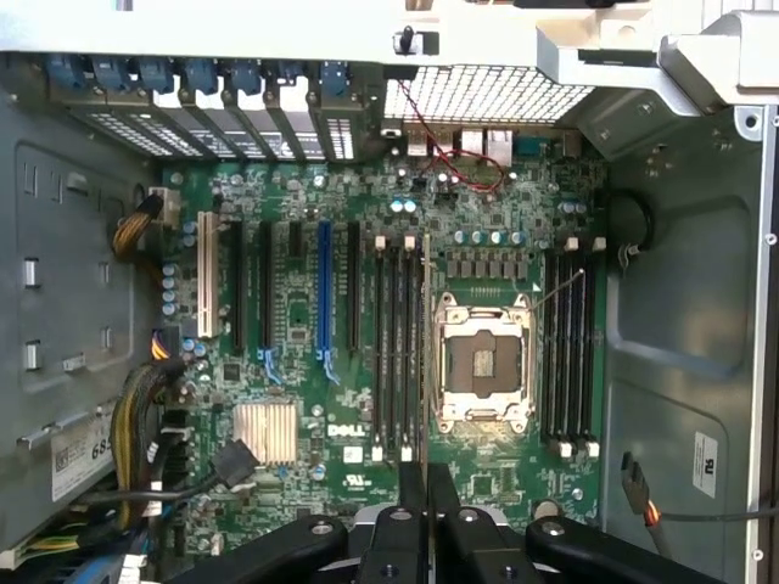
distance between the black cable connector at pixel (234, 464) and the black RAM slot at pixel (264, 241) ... 6.0in
